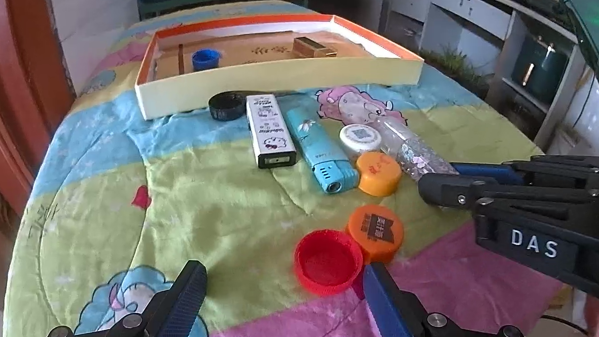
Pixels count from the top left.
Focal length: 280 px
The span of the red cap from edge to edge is 31 millimeters.
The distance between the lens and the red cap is 122 millimeters.
